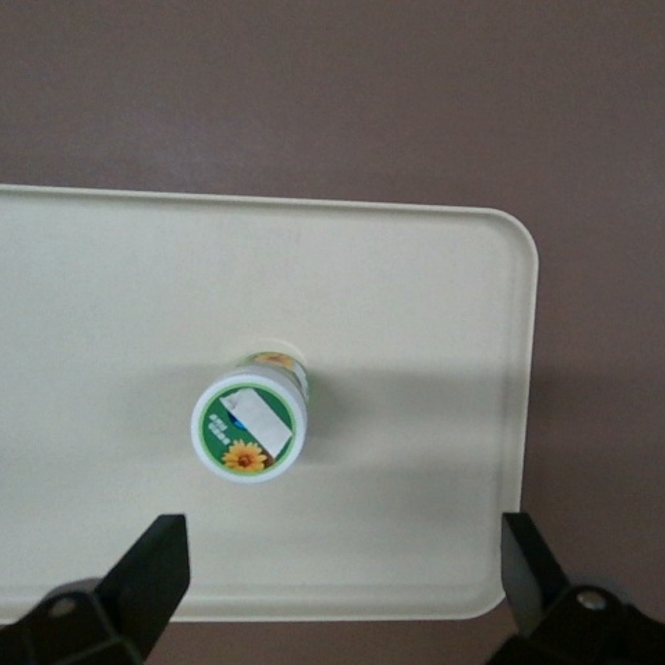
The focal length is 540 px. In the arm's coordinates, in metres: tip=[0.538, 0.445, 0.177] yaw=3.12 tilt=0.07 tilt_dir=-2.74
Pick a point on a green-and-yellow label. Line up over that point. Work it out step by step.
Green-and-yellow label: pixel (254, 428)
Where the gripper would land: (347, 388)
Error right in the picture ≈ -0.044 m
Error up in the picture ≈ -0.001 m
Picture right, in the arm's axes = (cos(yaw), sin(yaw)) = (cos(3.12), sin(3.12)) = (-1.000, 0.022)
Picture up, in the arm's axes = (-sin(yaw), cos(yaw)) = (-0.022, -1.000)
Move = error right × picture right + error up × picture up = -0.044 × (-1.000, 0.022) + (-0.001) × (-0.022, -1.000) = (0.044, 0.000) m
New position = tip + move = (0.538, 0.445) + (0.044, 0.000) = (0.582, 0.445) m
Distance to move = √(0.044² + 0.000²) = 0.044 m
Already lined up (within 0.02 m)? 0.044 ≥ 0.02, so no
